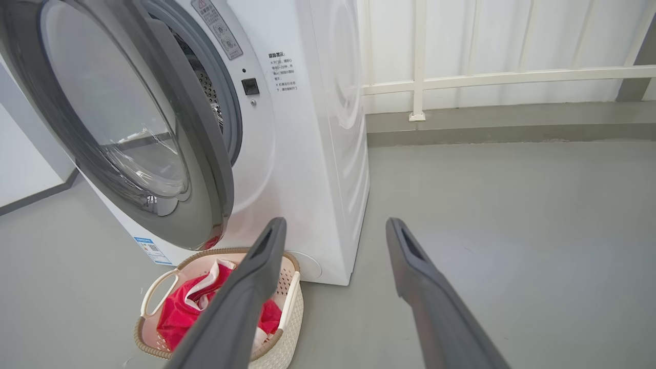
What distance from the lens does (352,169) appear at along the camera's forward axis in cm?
62.2

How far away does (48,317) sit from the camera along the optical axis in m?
0.721

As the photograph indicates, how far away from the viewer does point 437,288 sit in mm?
74

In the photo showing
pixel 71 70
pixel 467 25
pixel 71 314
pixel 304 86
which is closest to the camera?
pixel 304 86

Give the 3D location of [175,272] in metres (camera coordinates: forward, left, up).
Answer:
(0.571, 0.348, -0.156)

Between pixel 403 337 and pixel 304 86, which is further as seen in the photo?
pixel 403 337

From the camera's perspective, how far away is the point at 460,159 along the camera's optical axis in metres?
1.047

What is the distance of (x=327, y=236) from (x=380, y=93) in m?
1.056

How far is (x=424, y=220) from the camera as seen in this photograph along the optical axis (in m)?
0.799

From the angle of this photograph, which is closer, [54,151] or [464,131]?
[464,131]

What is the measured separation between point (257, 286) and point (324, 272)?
0.541 m

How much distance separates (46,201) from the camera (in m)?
1.432

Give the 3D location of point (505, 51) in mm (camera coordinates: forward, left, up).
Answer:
(1075, -793, 681)

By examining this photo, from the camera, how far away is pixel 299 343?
0.552 meters

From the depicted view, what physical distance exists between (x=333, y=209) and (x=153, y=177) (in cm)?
37.0

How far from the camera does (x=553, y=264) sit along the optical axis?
1.968 ft

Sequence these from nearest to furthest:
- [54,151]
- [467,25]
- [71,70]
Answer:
1. [71,70]
2. [467,25]
3. [54,151]

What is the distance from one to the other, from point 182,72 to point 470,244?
2.442ft

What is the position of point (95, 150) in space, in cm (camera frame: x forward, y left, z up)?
(50.1, 47.5, 11.1)

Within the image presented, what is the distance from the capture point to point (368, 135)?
4.073 feet

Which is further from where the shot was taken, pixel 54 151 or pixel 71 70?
pixel 54 151

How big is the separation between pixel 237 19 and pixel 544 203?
3.110 ft

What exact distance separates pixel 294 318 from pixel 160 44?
46.8cm
